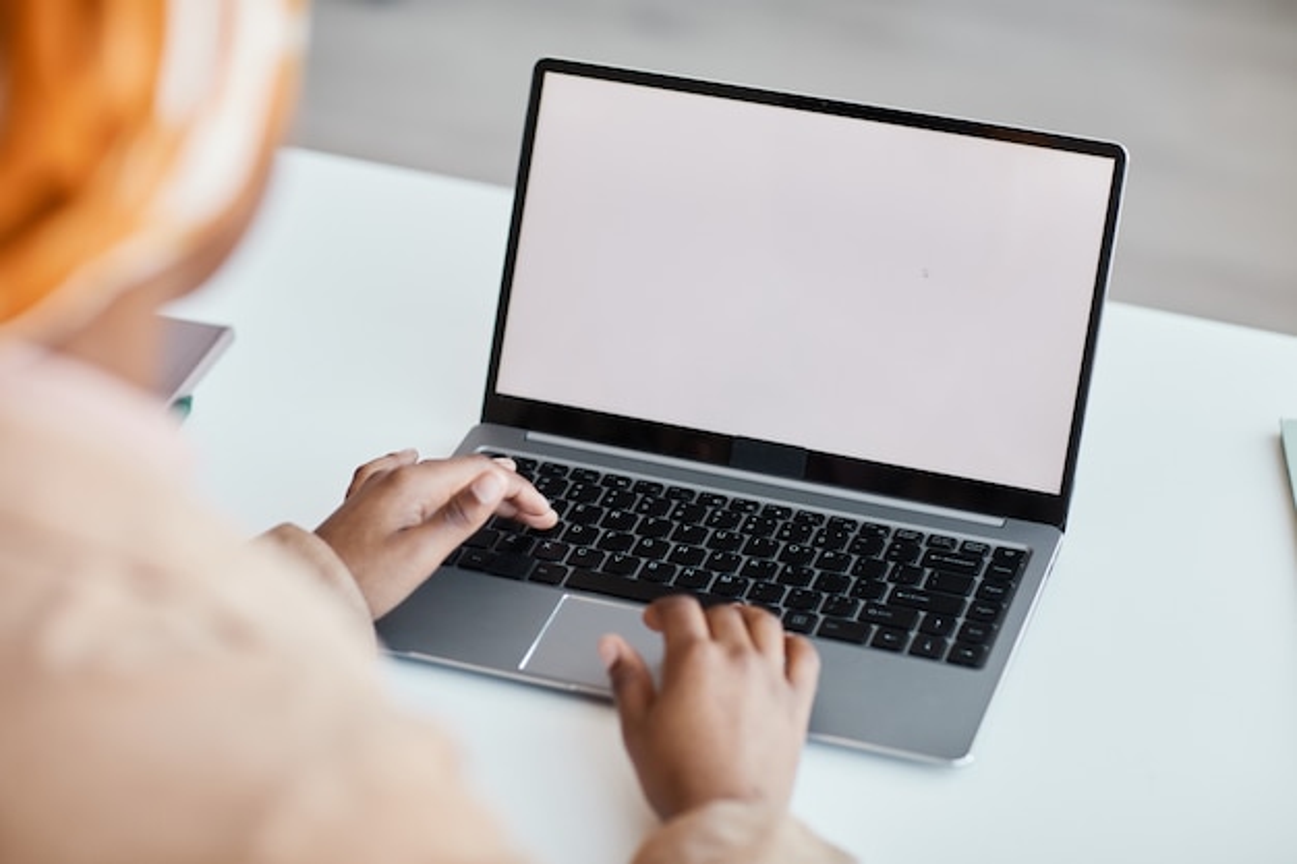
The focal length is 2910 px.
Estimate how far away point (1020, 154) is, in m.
1.49
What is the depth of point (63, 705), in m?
0.91
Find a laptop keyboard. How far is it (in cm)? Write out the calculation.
Location: (759, 560)
Edges: (494, 519), (1007, 601)
Apparent size = sqrt((1007 - 494)**2 + (601 - 519)**2) = 520 px
True size ~ 25.5 cm
Depth = focal length * true size / apparent size = 2910 * 25.5 / 520 = 142.7 cm
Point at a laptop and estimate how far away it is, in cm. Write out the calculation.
Location: (782, 390)
Edges: (390, 645), (1123, 160)
Apparent size = sqrt((1123 - 390)**2 + (645 - 160)**2) = 879 px
True size ~ 45.3 cm
Depth = focal length * true size / apparent size = 2910 * 45.3 / 879 = 150.0 cm
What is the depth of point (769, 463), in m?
1.51
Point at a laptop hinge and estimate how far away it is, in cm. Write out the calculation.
Location: (761, 477)
Edges: (525, 436), (1001, 523)
Apparent size = sqrt((1001 - 525)**2 + (523 - 436)**2) = 484 px
True size ~ 25.1 cm
Depth = focal length * true size / apparent size = 2910 * 25.1 / 484 = 150.9 cm
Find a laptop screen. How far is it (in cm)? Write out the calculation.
Location: (806, 276)
Edges: (514, 226), (1086, 326)
Apparent size = sqrt((1086 - 514)**2 + (326 - 226)**2) = 581 px
True size ~ 30.2 cm
Depth = focal length * true size / apparent size = 2910 * 30.2 / 581 = 151.3 cm
